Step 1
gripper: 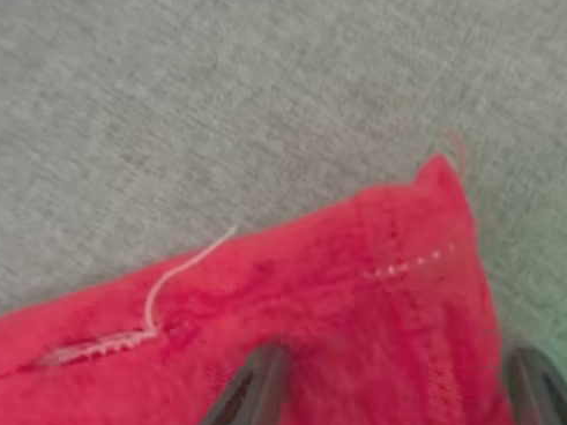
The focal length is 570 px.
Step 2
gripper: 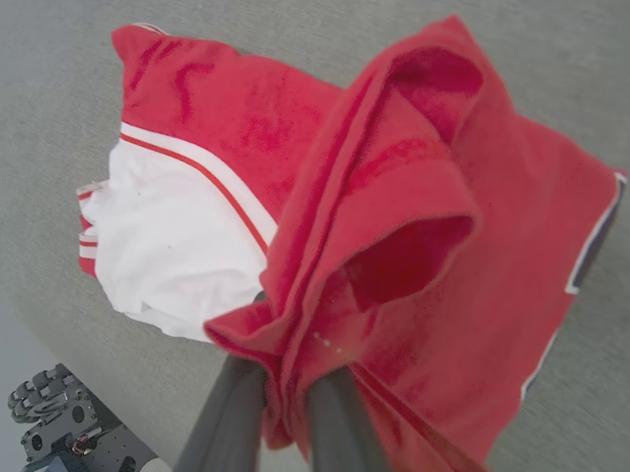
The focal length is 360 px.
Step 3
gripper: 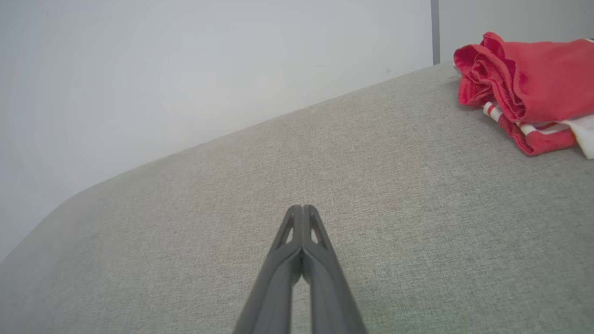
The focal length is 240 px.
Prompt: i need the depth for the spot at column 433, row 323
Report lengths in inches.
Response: 5.0 inches

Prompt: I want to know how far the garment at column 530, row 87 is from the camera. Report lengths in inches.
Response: 7.5 inches

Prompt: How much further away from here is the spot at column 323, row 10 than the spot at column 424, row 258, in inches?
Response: 13.5 inches

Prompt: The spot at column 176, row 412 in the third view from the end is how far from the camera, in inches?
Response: 4.2 inches

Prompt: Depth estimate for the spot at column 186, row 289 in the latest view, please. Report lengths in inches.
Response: 8.0 inches

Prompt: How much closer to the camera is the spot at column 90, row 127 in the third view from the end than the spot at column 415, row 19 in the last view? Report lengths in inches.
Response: 14.3 inches

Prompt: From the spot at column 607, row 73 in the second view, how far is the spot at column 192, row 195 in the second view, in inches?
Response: 8.8 inches

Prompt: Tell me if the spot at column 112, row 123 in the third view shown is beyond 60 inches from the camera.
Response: no

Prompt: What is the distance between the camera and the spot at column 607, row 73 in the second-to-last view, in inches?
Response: 7.0 inches

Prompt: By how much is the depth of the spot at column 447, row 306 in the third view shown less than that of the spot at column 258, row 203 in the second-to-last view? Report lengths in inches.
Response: 2.7 inches

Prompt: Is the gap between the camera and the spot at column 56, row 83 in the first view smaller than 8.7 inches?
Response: yes

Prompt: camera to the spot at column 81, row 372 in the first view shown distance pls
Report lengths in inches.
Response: 4.4 inches

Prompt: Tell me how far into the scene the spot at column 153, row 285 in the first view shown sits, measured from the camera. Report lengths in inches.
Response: 4.5 inches

